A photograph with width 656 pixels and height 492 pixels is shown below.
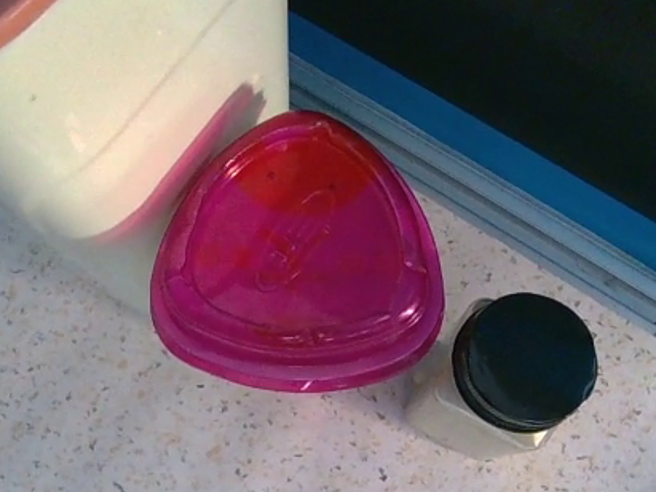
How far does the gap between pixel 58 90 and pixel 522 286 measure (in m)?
0.24

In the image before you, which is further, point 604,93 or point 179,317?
point 604,93

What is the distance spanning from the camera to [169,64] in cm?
17.1

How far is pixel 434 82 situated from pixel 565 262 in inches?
4.67

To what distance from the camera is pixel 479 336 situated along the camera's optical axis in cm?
19.4

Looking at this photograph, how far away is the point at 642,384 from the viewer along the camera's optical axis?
29.4 cm

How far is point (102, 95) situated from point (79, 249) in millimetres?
80

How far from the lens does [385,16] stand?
0.33 m

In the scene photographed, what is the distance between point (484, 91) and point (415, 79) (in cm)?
4.3

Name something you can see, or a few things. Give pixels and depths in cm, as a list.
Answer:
- black-capped jar (521, 366): 19.1 cm
- pink lid (297, 254): 19.6 cm

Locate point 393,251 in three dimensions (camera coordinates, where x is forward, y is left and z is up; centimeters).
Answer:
(19.3, -2.0, -0.2)

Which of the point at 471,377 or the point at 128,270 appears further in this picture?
the point at 128,270

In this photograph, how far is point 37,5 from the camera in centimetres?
12.0

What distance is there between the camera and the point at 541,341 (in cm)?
19.3

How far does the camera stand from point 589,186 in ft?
1.10

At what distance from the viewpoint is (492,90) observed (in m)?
0.33

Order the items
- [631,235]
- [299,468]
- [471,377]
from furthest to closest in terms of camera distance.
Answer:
1. [631,235]
2. [299,468]
3. [471,377]

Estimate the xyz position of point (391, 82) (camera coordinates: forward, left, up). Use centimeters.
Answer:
(35.9, -3.6, 9.1)
